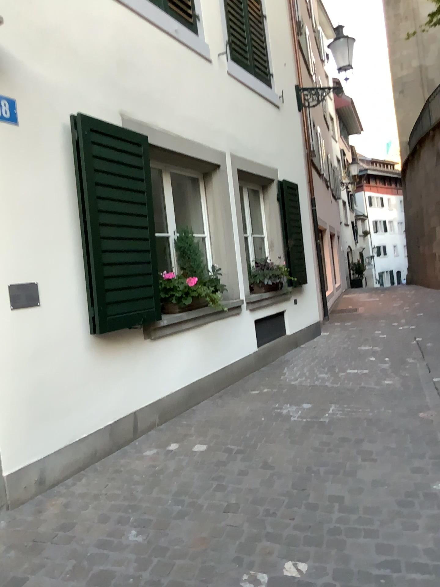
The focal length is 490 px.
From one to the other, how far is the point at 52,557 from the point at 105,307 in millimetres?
1632

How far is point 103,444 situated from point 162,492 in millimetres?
790

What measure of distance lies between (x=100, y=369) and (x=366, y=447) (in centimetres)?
190

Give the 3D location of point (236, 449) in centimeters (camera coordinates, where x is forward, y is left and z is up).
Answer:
(332, -12, -110)

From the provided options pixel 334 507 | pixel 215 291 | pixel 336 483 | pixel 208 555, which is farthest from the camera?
pixel 215 291

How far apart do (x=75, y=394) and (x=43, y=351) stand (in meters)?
0.42

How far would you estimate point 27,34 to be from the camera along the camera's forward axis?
3.08m

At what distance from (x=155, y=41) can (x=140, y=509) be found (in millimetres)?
3847

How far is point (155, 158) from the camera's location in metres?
4.66

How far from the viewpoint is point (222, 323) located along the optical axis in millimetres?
4980

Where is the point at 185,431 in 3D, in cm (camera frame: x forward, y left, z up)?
(375, 26, -111)

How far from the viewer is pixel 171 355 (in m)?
4.30

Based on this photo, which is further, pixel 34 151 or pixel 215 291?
pixel 215 291

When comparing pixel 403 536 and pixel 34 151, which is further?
pixel 34 151

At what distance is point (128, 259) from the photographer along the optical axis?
3.64 metres

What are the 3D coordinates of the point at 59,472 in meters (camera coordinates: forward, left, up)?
(3.03, 0.99, -1.15)

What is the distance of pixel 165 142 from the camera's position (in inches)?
176

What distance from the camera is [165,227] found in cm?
479

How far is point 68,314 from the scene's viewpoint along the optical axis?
10.6ft

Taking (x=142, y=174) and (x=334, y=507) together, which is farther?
(x=142, y=174)

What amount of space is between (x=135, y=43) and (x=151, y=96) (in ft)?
1.40

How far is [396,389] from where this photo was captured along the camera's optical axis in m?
4.40

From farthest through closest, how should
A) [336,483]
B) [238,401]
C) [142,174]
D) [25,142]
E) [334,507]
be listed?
[238,401] → [142,174] → [25,142] → [336,483] → [334,507]
